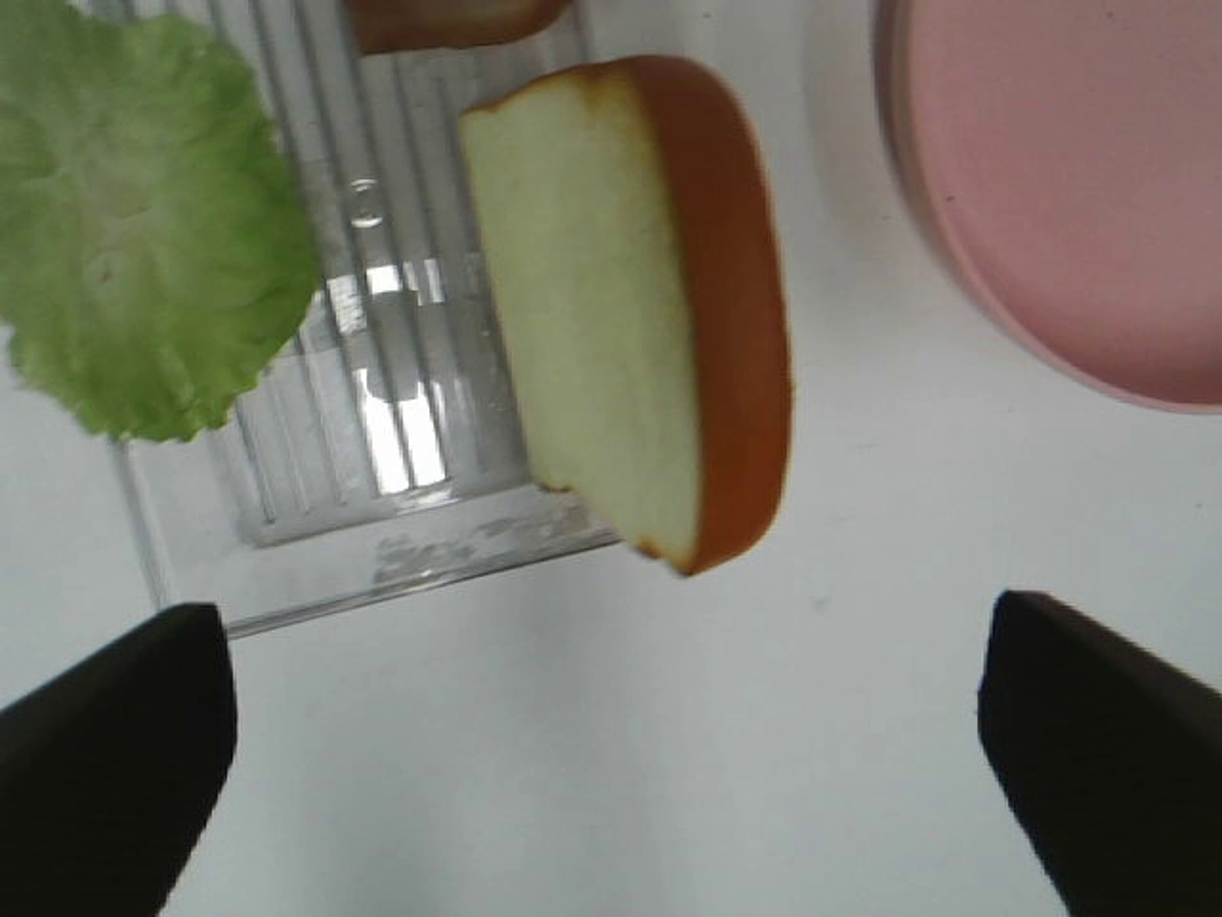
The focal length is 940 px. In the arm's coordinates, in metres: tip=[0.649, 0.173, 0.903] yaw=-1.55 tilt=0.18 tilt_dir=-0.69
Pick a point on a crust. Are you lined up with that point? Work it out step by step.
Crust: pixel (707, 142)
Where the gripper would land: (540, 419)
Offset right in the image ≈ 0.022 m
Offset up in the image ≈ 0.068 m
Image right, in the arm's axes = (cos(yaw), sin(yaw)) = (cos(-1.55), sin(-1.55)) = (0.021, -1.000)
Image up, in the arm's axes = (-sin(yaw), cos(yaw)) = (1.000, 0.021)
Move = offset right · image right + offset up · image up = 0.022 · (0.021, -1.000) + 0.068 · (1.000, 0.021) = (0.068, -0.021) m
Goal = tip + move = (0.649, 0.173) + (0.068, -0.021) = (0.717, 0.152) m
Length of the move = √(0.068² + (-0.021)²) = 0.071 m
Lined up (within 0.02 m)? 0.071 ≥ 0.02, so no
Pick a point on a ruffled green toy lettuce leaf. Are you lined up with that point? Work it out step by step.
Ruffled green toy lettuce leaf: pixel (159, 258)
Where the gripper would land: (540, 419)
Offset right in the image ≈ -0.099 m
Offset up in the image ≈ 0.038 m
Image right, in the arm's axes = (cos(yaw), sin(yaw)) = (cos(-1.55), sin(-1.55)) = (0.021, -1.000)
Image up, in the arm's axes = (-sin(yaw), cos(yaw)) = (1.000, 0.021)
Move = offset right · image right + offset up · image up = -0.099 · (0.021, -1.000) + 0.038 · (1.000, 0.021) = (0.036, 0.100) m
Goal = tip + move = (0.649, 0.173) + (0.036, 0.100) = (0.685, 0.273) m
Length of the move = √(0.036² + 0.100²) = 0.106 m
Lined up (within 0.02 m)? 0.106 ≥ 0.02, so no
